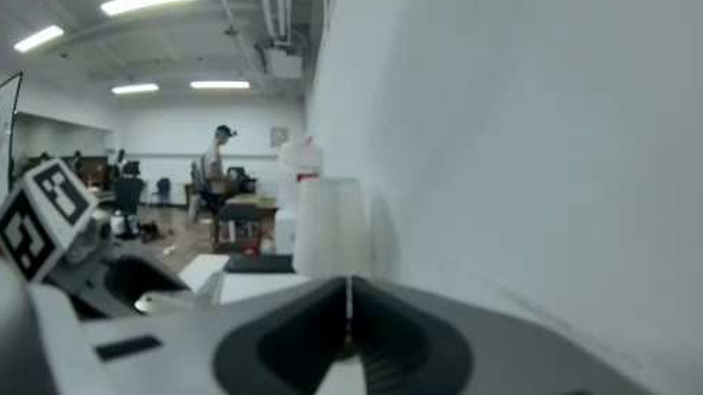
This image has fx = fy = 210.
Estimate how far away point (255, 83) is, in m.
4.425
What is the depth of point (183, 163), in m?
4.740
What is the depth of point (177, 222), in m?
3.494
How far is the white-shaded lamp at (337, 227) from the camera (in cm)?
37.9
